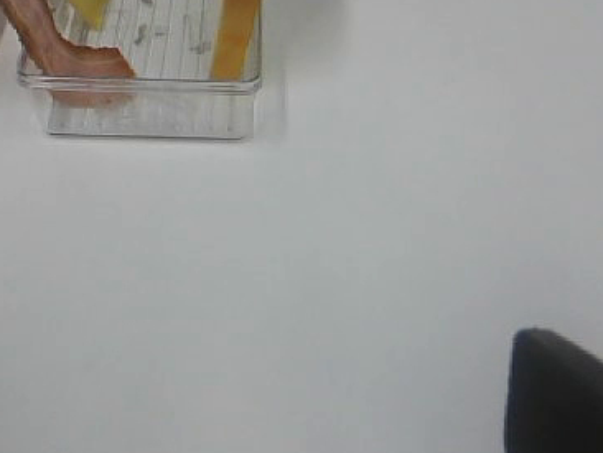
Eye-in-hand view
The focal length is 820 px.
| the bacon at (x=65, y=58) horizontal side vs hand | left |
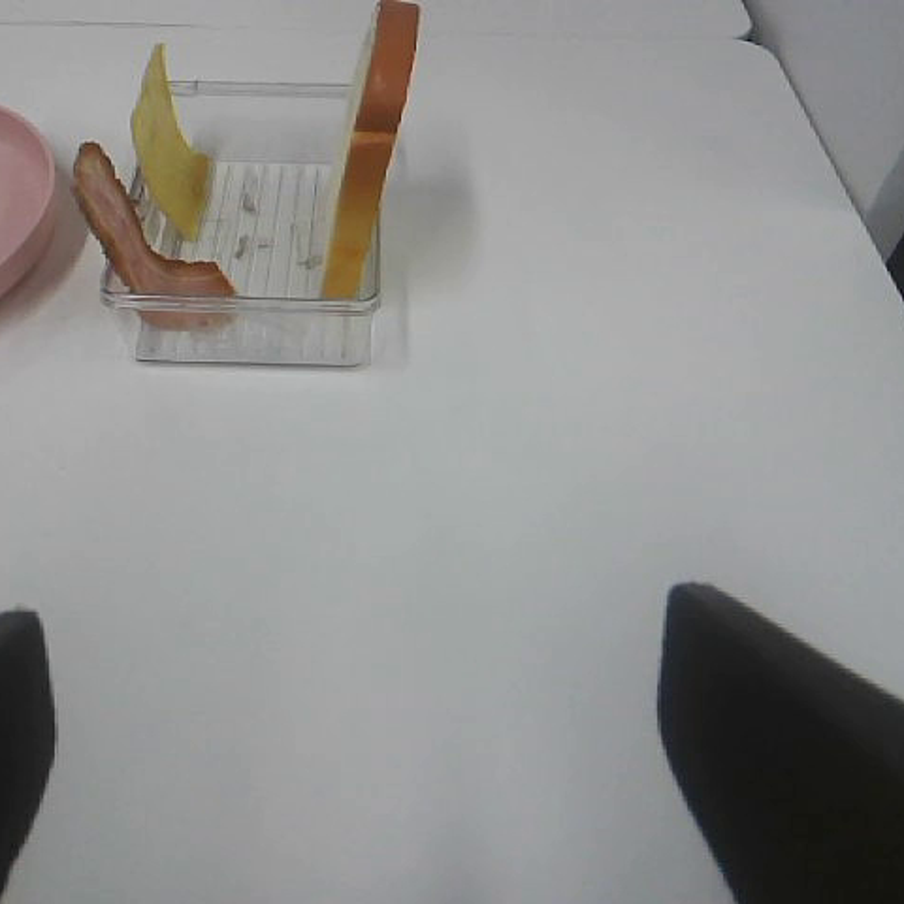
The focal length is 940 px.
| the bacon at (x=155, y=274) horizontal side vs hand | left |
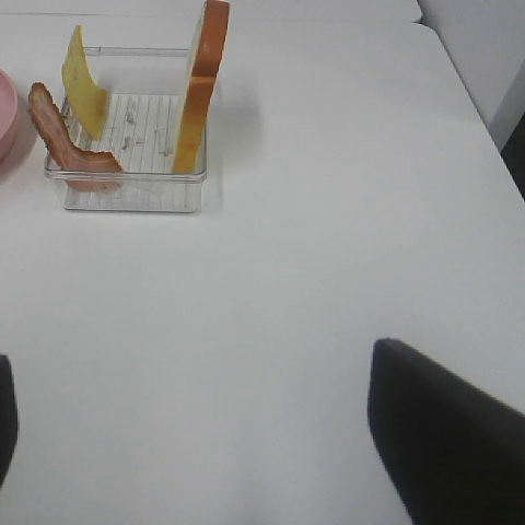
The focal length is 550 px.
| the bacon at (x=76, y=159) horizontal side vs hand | left |
